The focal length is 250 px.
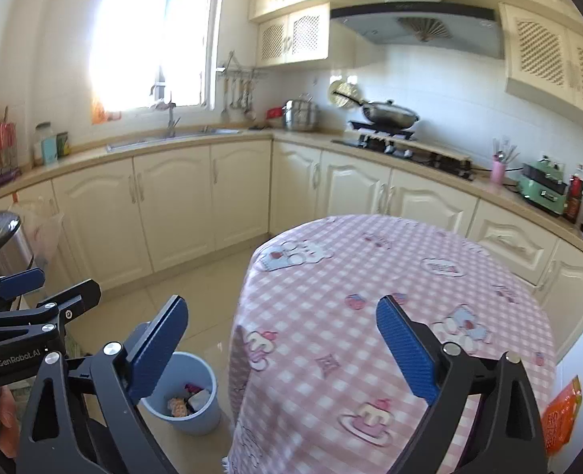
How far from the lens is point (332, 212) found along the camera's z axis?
1317 millimetres

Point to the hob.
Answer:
(388, 145)

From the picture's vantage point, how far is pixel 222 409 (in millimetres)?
726

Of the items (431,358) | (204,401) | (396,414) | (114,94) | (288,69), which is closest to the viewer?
(431,358)

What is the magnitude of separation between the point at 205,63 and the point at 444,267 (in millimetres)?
2060

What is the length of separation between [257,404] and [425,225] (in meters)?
0.544

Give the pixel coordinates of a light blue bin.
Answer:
(209, 405)

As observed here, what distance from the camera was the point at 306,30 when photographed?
126.4cm

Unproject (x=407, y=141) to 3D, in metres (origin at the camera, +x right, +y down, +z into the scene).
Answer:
(0.552, -0.445, 1.013)

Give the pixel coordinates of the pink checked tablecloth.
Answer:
(362, 272)

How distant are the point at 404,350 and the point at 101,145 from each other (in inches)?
71.03

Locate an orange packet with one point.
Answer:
[562, 411]

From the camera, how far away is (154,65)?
1.243 metres

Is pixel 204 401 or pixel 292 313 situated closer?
pixel 292 313

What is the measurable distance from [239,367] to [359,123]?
1.240m

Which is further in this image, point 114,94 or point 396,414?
point 114,94

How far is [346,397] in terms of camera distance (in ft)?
0.640

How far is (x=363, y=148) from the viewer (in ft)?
3.642

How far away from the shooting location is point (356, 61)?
4.626ft

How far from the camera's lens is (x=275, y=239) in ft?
1.535

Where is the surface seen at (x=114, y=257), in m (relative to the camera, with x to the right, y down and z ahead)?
(-0.922, 0.112, 1.044)
